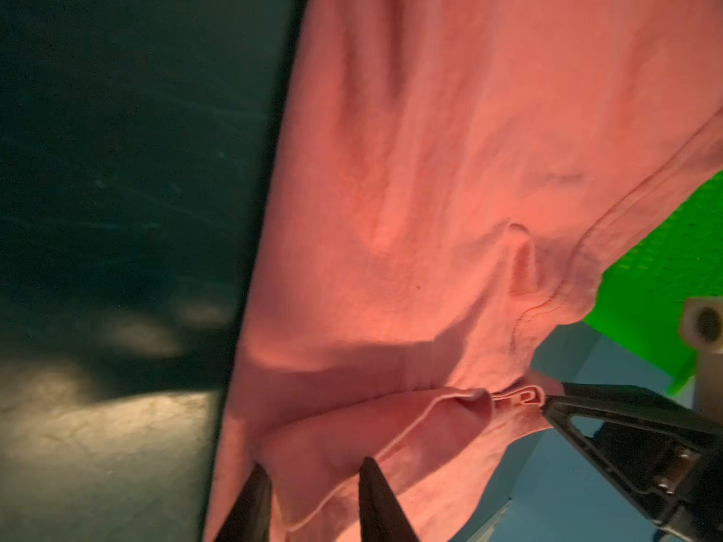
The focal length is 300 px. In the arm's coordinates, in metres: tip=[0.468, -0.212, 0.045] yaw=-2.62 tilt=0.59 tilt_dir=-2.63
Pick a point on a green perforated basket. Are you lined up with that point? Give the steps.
Green perforated basket: at (660, 279)
Going straight down, the gripper lands at: (295, 427)
Gap right in the image ≈ 0.346 m
Gap up in the image ≈ -0.029 m, ignoring height (the point only appears above the landing spot because of the viewpoint)
Image right, in the arm's axes = (cos(yaw), sin(yaw)) = (cos(-2.62), sin(-2.62)) = (-0.867, -0.498)
Image up, in the arm's axes = (-sin(yaw), cos(yaw)) = (0.498, -0.867)
Move = gap right · image right + gap up · image up = 0.346 · (-0.867, -0.498) + (-0.029) · (0.498, -0.867) = (-0.314, -0.147) m
Target = tip + move = (0.468, -0.212) + (-0.314, -0.147) = (0.154, -0.359) m
Distance to move = √((-0.314)² + (-0.147)²) = 0.347 m
Lined up (within 0.02 m)? 0.347 ≥ 0.02, so no
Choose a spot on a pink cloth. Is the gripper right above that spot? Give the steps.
Pink cloth: at (497, 136)
Going straight down, the gripper lands at: (295, 427)
Gap right in the image ≈ 0.086 m
Gap up in the image ≈ 0.082 m
Image right, in the arm's axes = (cos(yaw), sin(yaw)) = (cos(-2.62), sin(-2.62)) = (-0.867, -0.498)
Image up, in the arm's axes = (-sin(yaw), cos(yaw)) = (0.498, -0.867)
Move = gap right · image right + gap up · image up = 0.086 · (-0.867, -0.498) + 0.082 · (0.498, -0.867) = (-0.034, -0.114) m
Target = tip + move = (0.468, -0.212) + (-0.034, -0.114) = (0.434, -0.326) m
Distance to move = √((-0.034)² + (-0.114)²) = 0.119 m
Lined up (within 0.02 m)? 0.119 ≥ 0.02, so no
